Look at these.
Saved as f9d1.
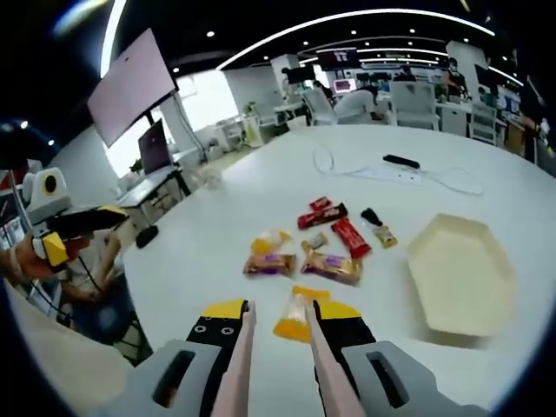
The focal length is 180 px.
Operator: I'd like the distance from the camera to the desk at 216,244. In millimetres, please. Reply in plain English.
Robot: Depth: 374 mm.
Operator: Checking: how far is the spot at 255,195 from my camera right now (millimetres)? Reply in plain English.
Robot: 503 mm.
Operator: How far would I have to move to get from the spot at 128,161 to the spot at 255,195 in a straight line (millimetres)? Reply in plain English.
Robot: Around 4261 mm.
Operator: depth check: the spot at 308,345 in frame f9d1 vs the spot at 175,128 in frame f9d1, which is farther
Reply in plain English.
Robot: The spot at 175,128 in frame f9d1 is deeper.
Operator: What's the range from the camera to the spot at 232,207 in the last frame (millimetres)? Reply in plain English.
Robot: 484 mm or so.
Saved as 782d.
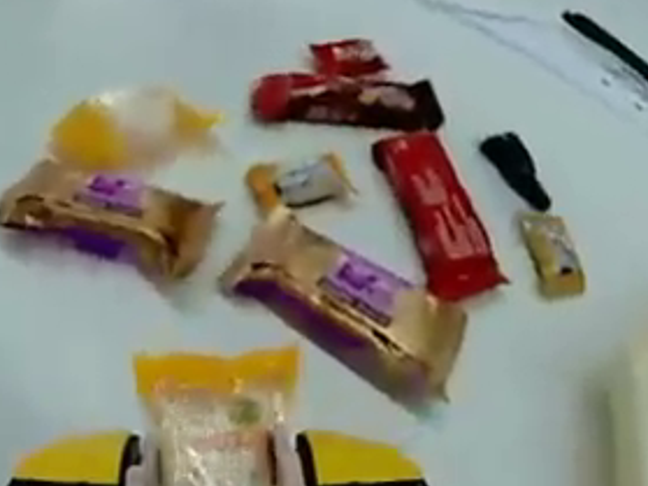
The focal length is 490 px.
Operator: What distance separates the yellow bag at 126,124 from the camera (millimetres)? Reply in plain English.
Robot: Depth: 184 mm.
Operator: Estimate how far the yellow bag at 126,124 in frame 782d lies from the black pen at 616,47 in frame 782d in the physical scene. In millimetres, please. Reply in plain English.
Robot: Around 421 mm, point to point.
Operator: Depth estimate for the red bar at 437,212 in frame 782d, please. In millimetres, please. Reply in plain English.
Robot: Close to 198 mm.
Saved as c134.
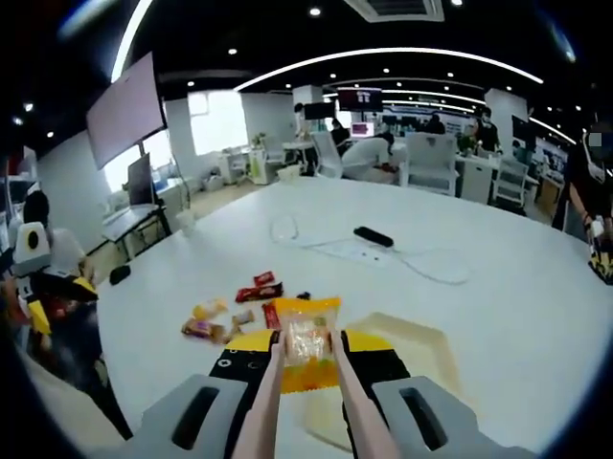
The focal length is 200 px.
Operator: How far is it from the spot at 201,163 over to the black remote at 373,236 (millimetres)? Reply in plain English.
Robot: They're about 5053 mm apart.
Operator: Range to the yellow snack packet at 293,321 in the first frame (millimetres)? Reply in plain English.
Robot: About 207 mm from the camera.
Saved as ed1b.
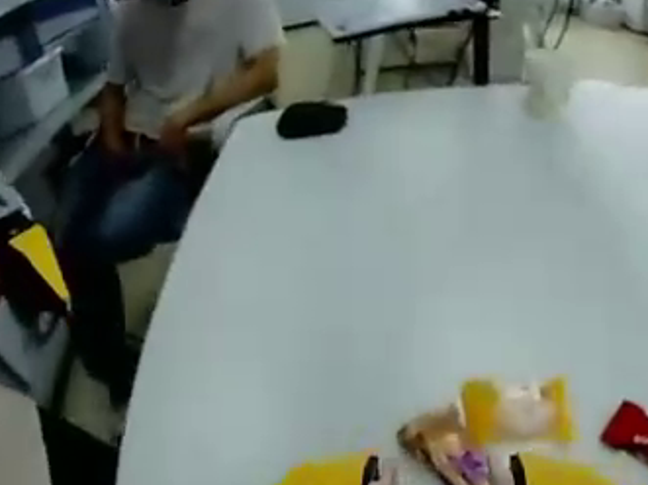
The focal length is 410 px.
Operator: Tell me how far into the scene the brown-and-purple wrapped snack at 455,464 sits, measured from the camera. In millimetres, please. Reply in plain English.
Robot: Roughly 197 mm from the viewpoint.
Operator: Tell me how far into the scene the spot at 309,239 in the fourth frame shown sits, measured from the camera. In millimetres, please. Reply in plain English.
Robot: Its depth is about 392 mm.
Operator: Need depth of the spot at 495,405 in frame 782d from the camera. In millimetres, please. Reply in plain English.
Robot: The depth is 165 mm.
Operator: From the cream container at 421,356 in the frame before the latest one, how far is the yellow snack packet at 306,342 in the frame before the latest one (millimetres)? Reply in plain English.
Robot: ~220 mm
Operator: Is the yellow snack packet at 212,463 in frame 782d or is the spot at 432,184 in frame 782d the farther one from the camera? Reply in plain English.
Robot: The spot at 432,184 in frame 782d, by depth.
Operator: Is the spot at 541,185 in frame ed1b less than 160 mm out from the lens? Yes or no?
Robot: no
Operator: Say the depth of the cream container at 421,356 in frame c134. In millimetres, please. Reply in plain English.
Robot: I'd estimate 222 mm.
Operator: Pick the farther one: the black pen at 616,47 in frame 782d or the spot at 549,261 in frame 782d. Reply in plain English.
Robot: The black pen at 616,47 in frame 782d sits farther back.
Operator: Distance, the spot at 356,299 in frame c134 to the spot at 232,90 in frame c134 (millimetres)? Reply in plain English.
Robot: It's about 6083 mm.
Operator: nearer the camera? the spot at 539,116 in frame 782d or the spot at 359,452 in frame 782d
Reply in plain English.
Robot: The spot at 359,452 in frame 782d is nearer.
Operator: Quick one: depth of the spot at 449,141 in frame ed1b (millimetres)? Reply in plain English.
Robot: Estimated at 470 mm.
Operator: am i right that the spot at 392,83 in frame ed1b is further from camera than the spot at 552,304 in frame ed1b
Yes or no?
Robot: yes
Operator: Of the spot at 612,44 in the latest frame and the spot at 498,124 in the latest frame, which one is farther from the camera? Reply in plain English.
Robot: The spot at 612,44 in the latest frame, by depth.
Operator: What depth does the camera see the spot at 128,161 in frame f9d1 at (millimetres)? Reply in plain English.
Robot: The depth is 2905 mm.
